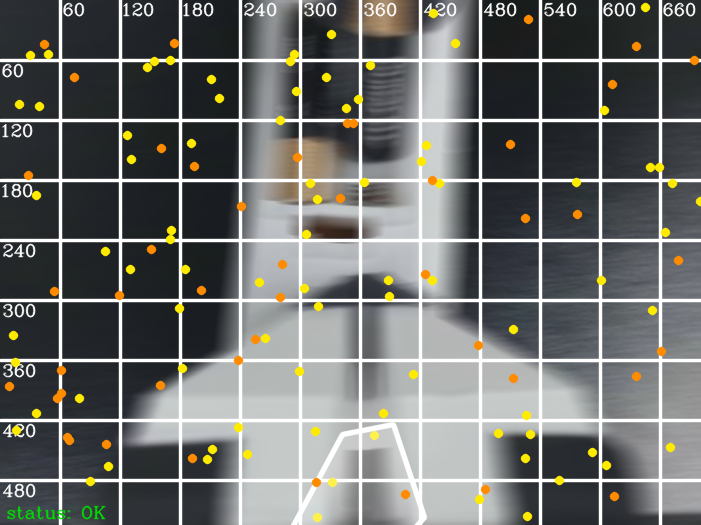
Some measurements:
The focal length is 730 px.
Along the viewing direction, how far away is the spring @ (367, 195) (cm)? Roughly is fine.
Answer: 18
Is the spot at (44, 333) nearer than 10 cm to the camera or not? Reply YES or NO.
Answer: NO
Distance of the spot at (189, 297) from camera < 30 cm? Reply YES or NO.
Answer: YES
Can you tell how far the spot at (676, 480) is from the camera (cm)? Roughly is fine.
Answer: 19
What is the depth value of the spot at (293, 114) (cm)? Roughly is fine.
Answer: 18
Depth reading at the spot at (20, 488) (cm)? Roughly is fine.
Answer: 19
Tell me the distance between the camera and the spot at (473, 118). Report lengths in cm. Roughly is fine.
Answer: 20
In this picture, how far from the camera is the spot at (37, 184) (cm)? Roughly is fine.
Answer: 20
